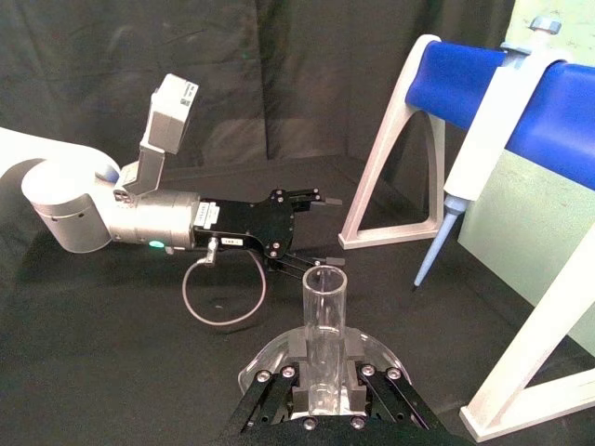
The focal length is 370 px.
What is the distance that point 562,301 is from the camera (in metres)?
0.237

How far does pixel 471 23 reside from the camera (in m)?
0.697

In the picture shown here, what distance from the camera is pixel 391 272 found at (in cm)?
48.4

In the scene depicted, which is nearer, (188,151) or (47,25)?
(47,25)

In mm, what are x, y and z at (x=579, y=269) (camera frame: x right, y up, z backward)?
(178, -29, -228)

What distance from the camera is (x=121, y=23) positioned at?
60.2cm

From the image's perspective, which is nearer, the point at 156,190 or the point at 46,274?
the point at 156,190

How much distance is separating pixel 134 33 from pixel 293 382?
2.199 feet

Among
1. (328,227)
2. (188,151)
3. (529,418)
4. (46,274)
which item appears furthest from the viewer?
(188,151)

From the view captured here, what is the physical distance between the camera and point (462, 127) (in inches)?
13.55

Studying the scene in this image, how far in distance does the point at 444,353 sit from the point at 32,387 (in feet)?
1.298

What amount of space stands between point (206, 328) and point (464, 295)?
310 millimetres

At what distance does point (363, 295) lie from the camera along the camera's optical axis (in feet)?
1.464

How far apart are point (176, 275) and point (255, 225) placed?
0.164 metres

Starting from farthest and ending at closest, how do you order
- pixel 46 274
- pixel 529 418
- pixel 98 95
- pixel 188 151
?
pixel 188 151
pixel 98 95
pixel 46 274
pixel 529 418

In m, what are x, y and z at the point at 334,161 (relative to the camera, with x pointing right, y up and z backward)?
(0.082, 0.137, -0.802)

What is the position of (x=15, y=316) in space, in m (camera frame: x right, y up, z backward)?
(-0.311, -0.102, -0.400)

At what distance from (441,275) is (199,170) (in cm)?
50.8

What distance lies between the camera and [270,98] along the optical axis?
735mm

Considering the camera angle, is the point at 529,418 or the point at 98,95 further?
the point at 98,95

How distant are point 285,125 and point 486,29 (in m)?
0.430

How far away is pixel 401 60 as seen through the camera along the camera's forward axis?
745 mm

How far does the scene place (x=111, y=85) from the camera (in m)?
0.647
